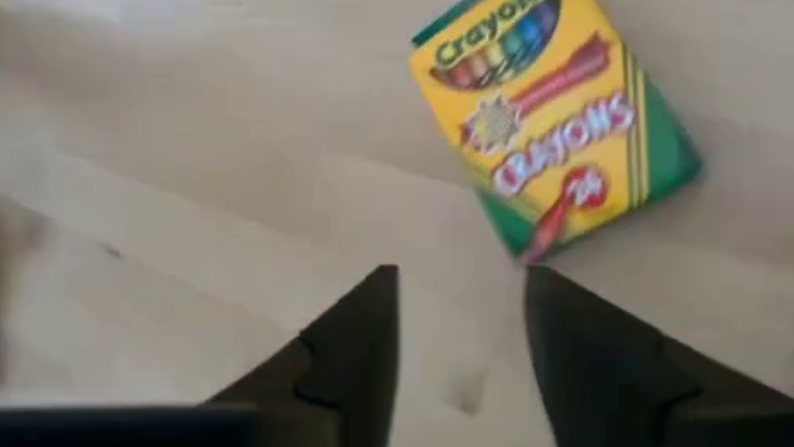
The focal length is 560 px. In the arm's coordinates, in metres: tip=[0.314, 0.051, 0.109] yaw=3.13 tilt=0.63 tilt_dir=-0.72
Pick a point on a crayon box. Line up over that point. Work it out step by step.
Crayon box: pixel (554, 120)
Spot straight below the gripper: (598, 253)
Error right in the image ~ -0.010 m
Error up in the image ~ 0.049 m
Image right, in the arm's axes = (cos(yaw), sin(yaw)) = (cos(3.13), sin(3.13)) = (-1.000, 0.012)
Image up, in the arm's axes = (-sin(yaw), cos(yaw)) = (-0.012, -1.000)
Move = error right * image right + error up * image up = -0.010 * (-1.000, 0.012) + 0.049 * (-0.012, -1.000) = (0.009, -0.049) m
New position = tip + move = (0.314, 0.051) + (0.009, -0.049) = (0.323, 0.002) m
Length of the move = sqrt(0.009**2 + (-0.049)**2) = 0.050 m
Lined up to begin with (within 0.02 m)? 0.050 >= 0.02, so no
